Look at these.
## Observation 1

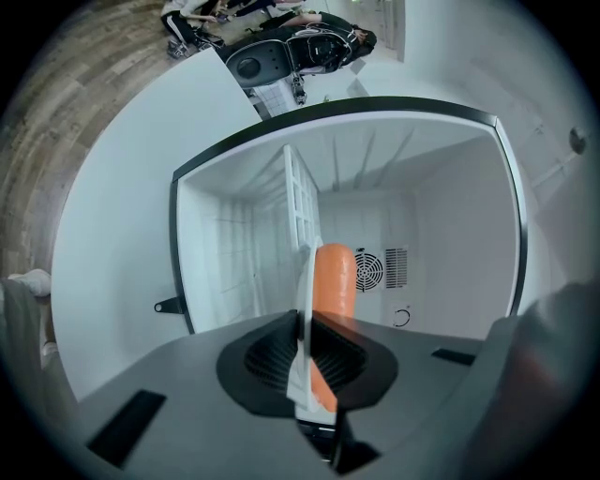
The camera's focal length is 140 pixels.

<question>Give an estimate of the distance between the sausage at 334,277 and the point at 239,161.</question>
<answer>0.162 meters</answer>
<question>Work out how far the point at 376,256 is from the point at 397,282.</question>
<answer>0.079 meters</answer>
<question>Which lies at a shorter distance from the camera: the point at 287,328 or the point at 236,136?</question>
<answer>the point at 287,328</answer>
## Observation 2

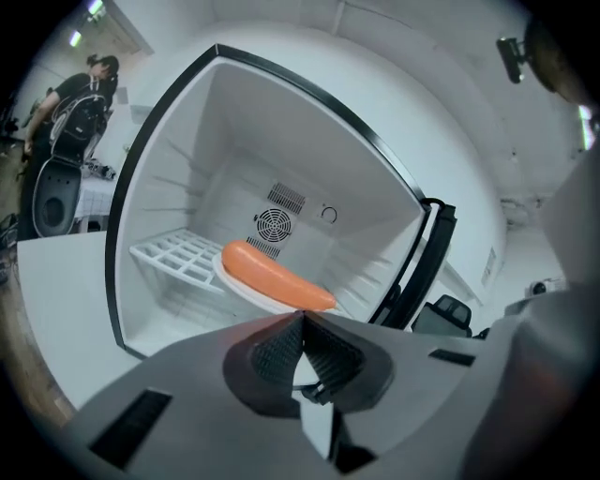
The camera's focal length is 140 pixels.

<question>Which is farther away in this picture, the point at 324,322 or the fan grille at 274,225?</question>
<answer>the fan grille at 274,225</answer>
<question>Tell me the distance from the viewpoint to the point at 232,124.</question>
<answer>0.186 meters</answer>
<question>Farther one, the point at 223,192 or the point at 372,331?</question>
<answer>the point at 223,192</answer>
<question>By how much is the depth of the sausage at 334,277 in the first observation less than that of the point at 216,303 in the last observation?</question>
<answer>0.194 meters</answer>
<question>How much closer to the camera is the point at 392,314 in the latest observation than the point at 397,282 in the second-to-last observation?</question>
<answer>0.074 meters</answer>
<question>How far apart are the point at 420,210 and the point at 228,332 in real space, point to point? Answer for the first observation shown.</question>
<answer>0.360 meters</answer>
